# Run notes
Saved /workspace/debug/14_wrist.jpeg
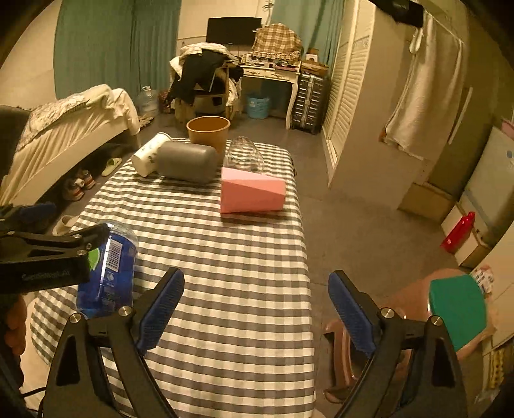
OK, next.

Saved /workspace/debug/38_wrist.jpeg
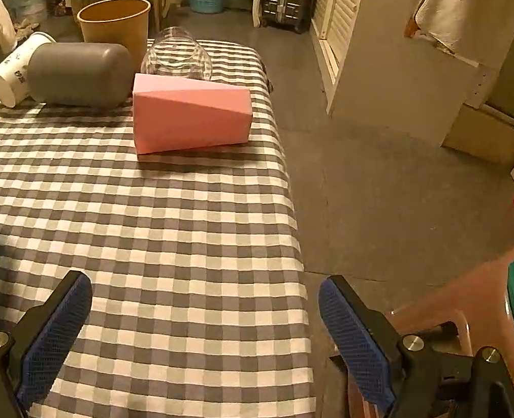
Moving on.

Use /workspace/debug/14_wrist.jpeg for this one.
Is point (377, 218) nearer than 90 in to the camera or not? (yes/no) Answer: Yes
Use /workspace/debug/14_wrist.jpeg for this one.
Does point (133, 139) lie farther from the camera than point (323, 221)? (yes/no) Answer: Yes
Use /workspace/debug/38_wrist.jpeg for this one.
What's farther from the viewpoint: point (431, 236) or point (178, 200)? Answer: point (431, 236)
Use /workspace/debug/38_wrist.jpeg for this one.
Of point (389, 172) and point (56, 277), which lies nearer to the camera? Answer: point (56, 277)
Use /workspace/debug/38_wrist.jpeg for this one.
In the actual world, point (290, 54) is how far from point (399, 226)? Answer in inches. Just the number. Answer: 50.2
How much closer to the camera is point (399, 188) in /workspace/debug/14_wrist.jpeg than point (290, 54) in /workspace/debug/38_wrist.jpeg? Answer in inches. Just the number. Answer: 23.0
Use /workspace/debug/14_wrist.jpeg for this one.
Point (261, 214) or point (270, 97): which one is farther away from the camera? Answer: point (270, 97)
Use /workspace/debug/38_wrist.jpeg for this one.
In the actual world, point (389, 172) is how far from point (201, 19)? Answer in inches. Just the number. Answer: 70.0
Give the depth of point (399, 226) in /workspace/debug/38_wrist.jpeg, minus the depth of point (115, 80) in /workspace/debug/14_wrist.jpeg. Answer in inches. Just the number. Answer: -40.5
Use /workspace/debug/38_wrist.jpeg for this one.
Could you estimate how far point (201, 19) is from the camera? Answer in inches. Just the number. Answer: 78.8
